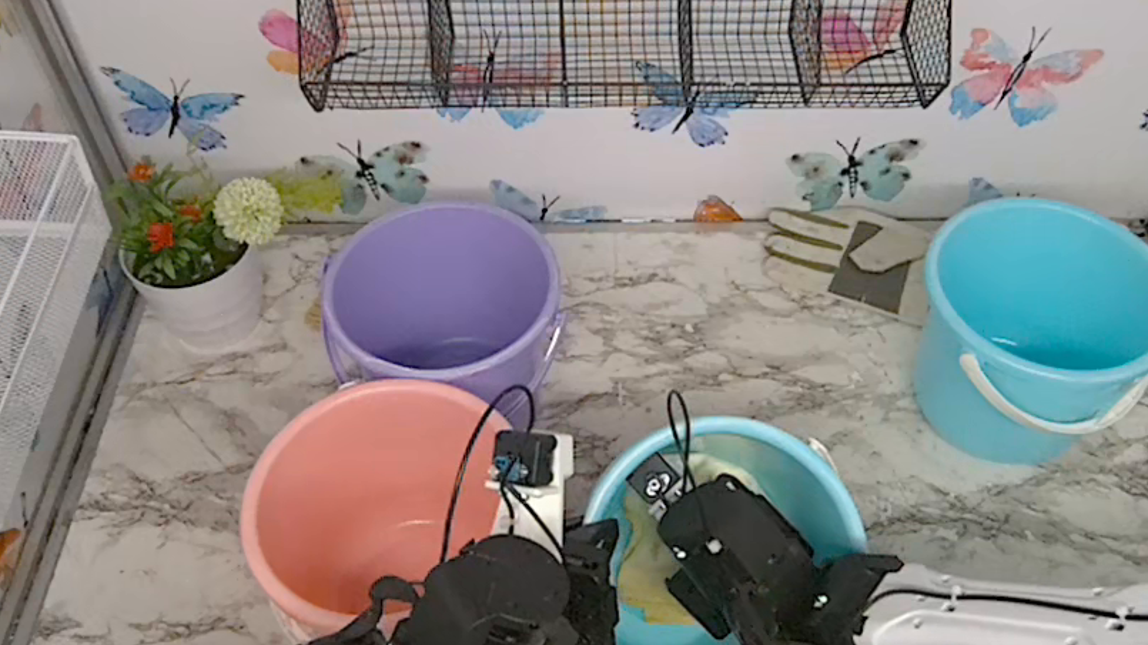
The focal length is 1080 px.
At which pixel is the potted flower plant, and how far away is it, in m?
(187, 251), 1.020 m
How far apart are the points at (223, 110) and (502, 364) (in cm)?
49.2
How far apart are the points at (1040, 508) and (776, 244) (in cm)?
39.4
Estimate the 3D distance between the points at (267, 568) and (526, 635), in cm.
30.4
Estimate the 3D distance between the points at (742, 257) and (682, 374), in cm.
18.3
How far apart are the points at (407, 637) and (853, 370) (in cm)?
66.7
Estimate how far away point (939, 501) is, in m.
1.012
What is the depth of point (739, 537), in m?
0.675
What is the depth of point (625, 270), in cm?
120.0
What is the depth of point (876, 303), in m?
1.159
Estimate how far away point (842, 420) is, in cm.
107.5
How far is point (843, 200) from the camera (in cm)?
125.8
